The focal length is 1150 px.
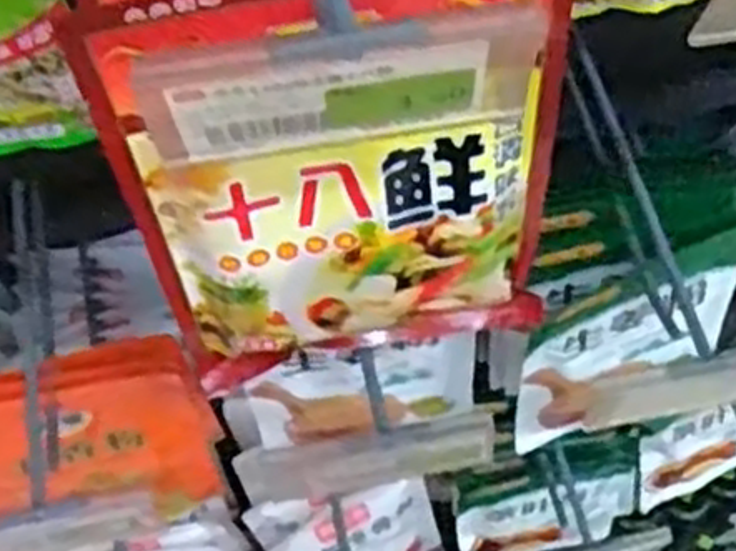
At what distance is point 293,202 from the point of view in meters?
0.398

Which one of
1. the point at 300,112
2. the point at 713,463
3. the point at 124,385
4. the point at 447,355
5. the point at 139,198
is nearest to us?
the point at 300,112

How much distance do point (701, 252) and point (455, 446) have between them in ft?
0.561

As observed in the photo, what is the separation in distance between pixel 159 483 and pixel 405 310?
0.246m

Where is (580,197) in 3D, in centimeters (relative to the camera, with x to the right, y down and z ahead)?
(10.8, -4.0, 58.3)

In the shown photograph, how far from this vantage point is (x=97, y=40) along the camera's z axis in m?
0.329

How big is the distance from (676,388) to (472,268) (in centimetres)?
12.4

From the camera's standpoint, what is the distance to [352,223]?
40.9 centimetres

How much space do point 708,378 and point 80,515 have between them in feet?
0.896

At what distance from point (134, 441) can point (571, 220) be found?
0.825 feet

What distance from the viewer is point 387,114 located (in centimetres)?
30.4

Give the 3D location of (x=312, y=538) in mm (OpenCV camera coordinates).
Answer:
(-37, 176, 775)

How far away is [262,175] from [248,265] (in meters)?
0.041

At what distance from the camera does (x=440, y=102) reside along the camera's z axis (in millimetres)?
301

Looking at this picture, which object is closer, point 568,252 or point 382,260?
point 382,260

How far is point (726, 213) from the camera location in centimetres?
56.3

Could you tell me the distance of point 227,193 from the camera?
0.390 metres

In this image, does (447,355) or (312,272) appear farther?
(447,355)

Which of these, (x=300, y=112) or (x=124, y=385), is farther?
(x=124, y=385)

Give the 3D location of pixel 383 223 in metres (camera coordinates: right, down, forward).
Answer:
(0.006, -0.018, 0.410)

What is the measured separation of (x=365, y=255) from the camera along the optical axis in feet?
1.386

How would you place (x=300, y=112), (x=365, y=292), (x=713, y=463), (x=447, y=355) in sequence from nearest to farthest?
(x=300, y=112), (x=365, y=292), (x=447, y=355), (x=713, y=463)

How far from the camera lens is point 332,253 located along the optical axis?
1.377 ft
